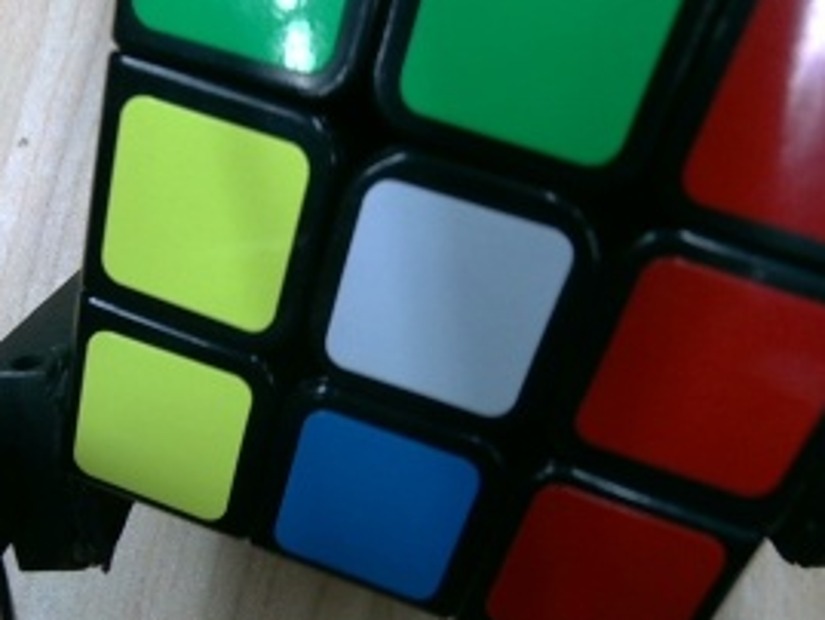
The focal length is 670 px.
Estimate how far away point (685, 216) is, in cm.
4.0
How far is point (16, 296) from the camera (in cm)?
11.1
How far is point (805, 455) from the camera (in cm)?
4.4
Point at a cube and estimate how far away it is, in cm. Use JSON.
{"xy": [443, 299], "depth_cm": 4.4}
